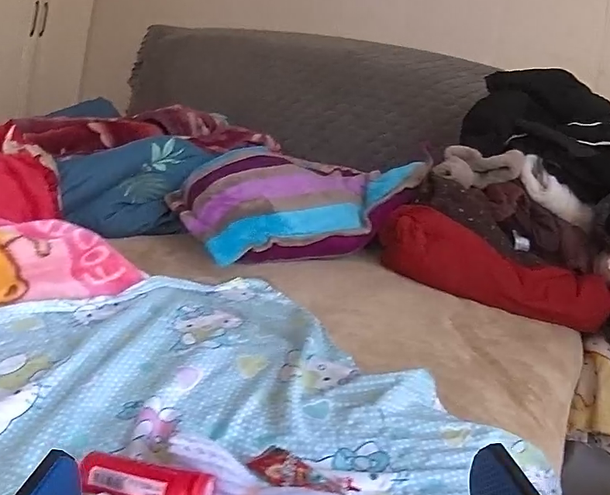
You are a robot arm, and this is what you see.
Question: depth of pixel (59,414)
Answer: 31.5 centimeters

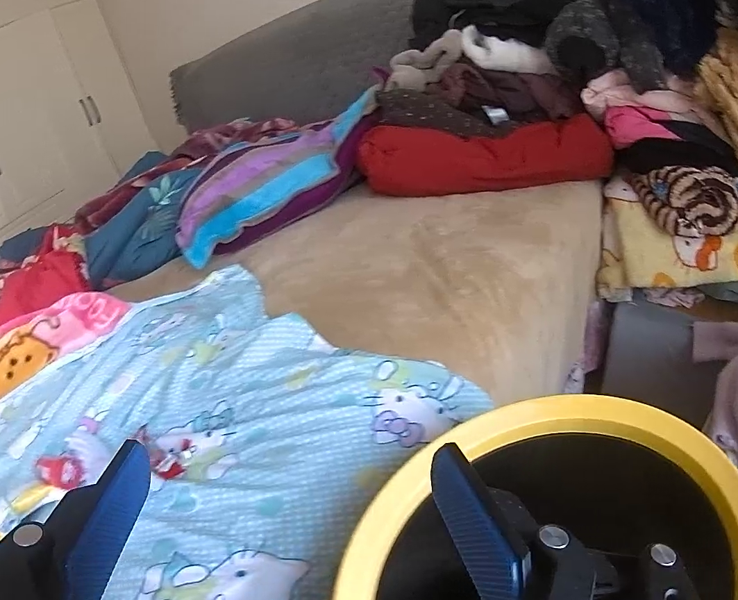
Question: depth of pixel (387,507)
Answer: 23.8 centimeters

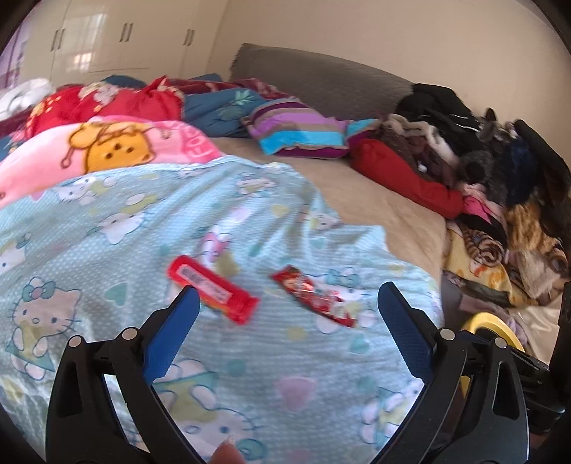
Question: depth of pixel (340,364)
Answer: 18.2 centimeters

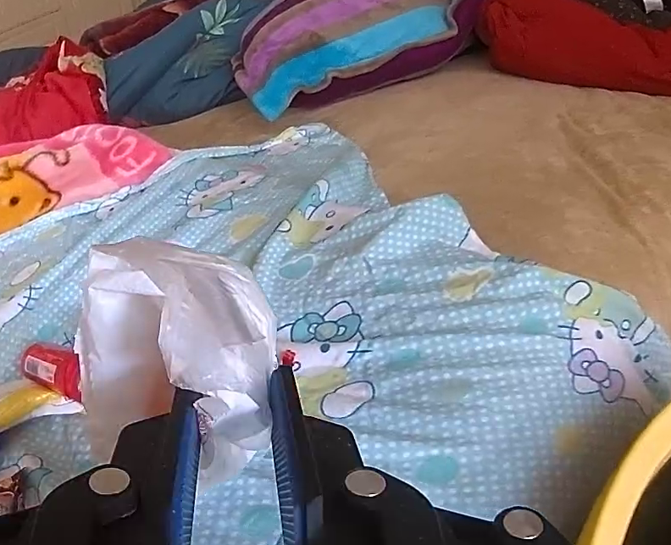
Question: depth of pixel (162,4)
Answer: 126.3 centimeters

